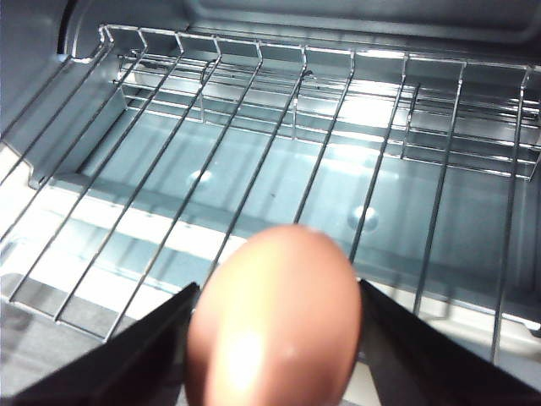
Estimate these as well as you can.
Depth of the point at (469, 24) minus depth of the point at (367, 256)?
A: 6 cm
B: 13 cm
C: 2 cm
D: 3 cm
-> A
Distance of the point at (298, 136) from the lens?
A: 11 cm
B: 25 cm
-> B
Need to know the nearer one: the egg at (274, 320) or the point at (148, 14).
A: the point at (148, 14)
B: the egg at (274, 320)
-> B
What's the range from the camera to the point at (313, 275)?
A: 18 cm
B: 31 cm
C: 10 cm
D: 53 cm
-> C
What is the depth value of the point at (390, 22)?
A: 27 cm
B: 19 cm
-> A
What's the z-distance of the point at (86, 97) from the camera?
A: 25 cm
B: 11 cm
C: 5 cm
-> A
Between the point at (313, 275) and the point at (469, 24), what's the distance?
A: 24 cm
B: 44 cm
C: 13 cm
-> A
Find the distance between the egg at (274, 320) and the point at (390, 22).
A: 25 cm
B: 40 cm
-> A
